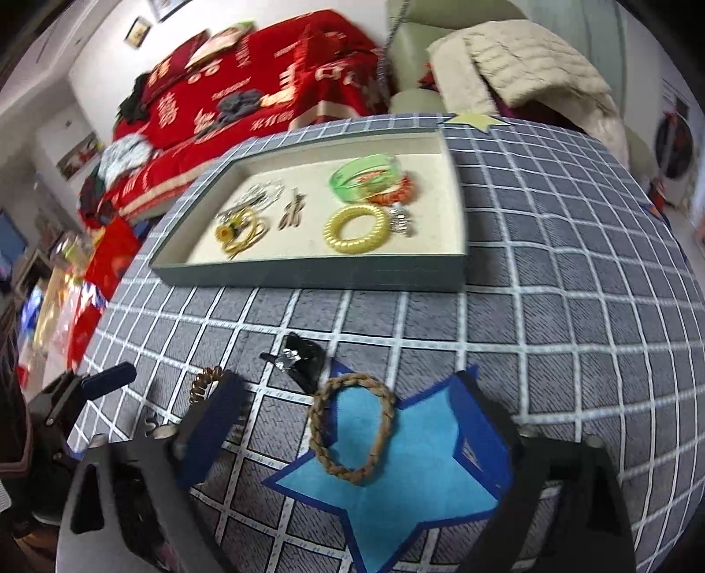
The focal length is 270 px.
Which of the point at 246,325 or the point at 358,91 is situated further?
the point at 358,91

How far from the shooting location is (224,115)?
109.6cm

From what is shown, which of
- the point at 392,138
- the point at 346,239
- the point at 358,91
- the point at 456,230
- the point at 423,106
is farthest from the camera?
the point at 358,91

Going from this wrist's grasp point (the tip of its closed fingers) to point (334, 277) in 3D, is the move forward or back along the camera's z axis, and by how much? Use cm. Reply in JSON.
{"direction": "forward", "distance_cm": 5.3}

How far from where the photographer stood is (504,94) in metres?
0.393

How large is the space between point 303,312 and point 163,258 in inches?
7.36

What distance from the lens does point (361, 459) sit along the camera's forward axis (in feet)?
0.411

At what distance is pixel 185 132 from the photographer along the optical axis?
141.4 centimetres

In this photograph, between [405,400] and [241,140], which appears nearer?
[405,400]

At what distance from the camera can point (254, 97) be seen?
111.1 centimetres

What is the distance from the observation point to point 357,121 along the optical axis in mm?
395

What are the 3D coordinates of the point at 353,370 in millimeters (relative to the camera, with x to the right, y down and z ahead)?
(5, 41, 157)

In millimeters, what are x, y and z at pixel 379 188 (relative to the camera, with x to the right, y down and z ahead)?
(30, -99, 223)

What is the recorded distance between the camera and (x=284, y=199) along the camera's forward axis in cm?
28.1

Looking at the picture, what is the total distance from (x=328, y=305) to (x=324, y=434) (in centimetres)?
8.8

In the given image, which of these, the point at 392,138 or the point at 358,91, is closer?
the point at 392,138

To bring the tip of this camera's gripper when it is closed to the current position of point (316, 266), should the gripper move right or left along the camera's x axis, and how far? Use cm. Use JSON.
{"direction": "left", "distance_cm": 2.0}

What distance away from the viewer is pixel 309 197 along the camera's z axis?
0.270m

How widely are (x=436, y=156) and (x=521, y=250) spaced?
167 millimetres

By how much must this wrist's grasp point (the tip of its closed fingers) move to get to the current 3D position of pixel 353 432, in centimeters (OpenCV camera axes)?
(0.3, 3.5, 0.6)

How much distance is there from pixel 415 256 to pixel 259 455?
149mm

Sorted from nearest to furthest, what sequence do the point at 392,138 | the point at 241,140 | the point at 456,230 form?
the point at 456,230 → the point at 392,138 → the point at 241,140

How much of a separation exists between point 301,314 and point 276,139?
1.355 feet

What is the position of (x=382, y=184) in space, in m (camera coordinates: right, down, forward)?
(0.032, -0.101, 0.220)

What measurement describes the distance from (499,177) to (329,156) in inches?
8.19

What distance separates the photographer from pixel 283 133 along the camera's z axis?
0.445 metres

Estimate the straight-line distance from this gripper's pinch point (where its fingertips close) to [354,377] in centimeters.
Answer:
2.1
